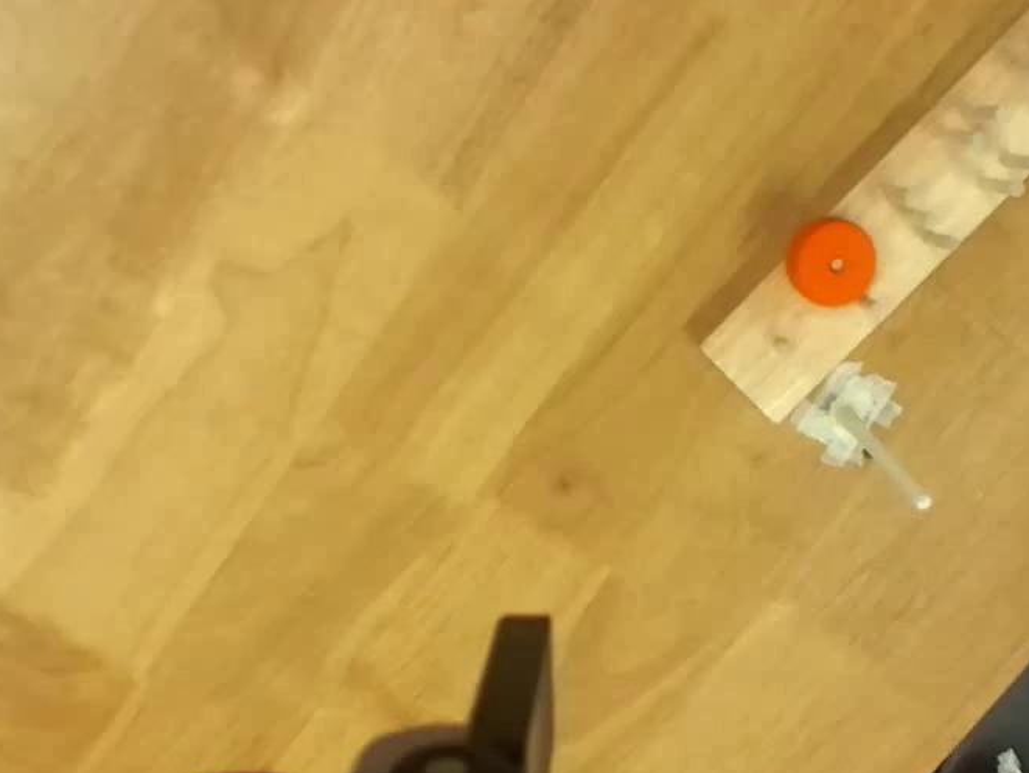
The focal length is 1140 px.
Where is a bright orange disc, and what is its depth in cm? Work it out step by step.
Location: (833, 258)
Edge pixels: (831, 218), (831, 307)
Apparent span = 307 - 218 = 89 px
True span ≈ 3.7 cm
Distance = focal length · true span / apparent span = 1140 · 3.7 / 89 = 47.4 cm
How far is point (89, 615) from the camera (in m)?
0.53
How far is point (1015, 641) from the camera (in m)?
0.61
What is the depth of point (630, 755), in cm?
59.3
